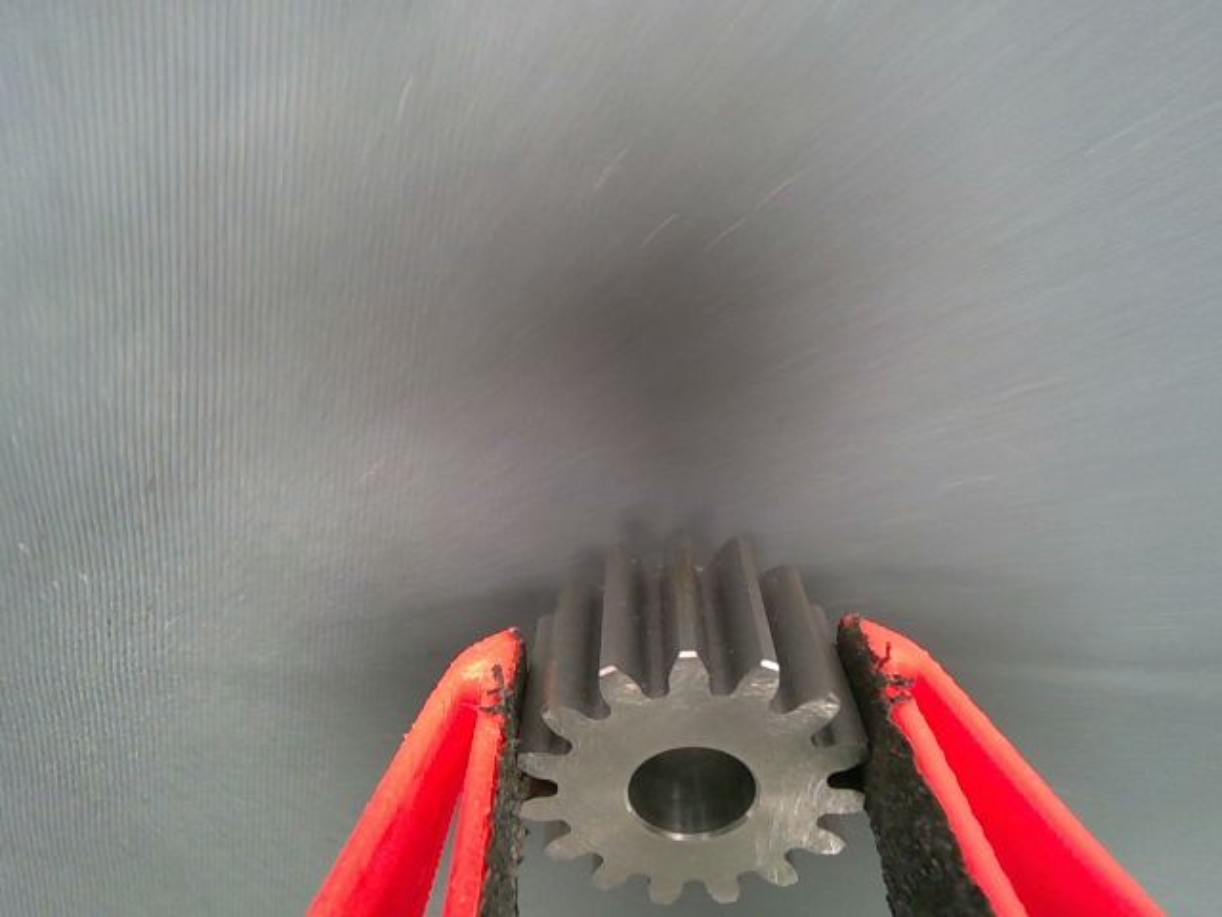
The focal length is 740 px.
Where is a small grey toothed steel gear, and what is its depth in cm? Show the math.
Position in the image: (690, 715)
Opposite edges: (522, 734), (855, 711)
Size in pixels = √((855 - 522)² + (734 - 711)²) = 334 px
Actual size ≈ 3.7 cm
Depth = focal length × actual size / size in pixels = 740 × 3.7 / 334 = 8.2 cm
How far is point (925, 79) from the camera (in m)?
0.088
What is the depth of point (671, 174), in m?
0.092
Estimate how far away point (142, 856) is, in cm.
14.4
